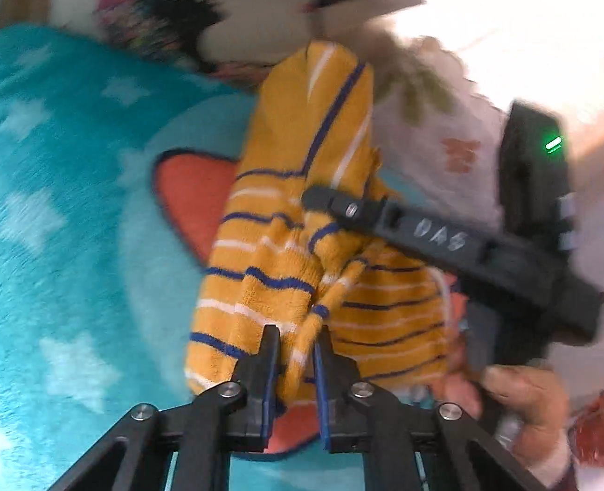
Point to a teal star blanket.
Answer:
(45, 226)

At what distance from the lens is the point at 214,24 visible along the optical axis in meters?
0.212

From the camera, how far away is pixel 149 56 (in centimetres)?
25.2

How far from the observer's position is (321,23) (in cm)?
22.1

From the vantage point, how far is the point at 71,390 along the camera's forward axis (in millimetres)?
117

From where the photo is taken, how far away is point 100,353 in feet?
0.458

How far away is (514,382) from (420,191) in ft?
1.447

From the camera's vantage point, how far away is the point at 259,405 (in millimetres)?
72

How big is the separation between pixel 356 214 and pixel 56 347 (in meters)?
0.189

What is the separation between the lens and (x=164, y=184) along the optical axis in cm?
21.5

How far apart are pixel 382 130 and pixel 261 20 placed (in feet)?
0.789

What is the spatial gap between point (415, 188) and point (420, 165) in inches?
2.29

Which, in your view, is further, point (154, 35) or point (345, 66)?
point (154, 35)

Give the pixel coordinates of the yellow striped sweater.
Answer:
(301, 235)

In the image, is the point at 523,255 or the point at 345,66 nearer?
the point at 523,255

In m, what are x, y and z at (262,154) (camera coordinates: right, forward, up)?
(-0.023, 0.162, 0.053)

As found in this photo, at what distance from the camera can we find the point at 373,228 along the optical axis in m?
0.096

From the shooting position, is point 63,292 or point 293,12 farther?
point 293,12

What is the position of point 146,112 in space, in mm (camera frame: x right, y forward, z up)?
(-149, 227, 130)
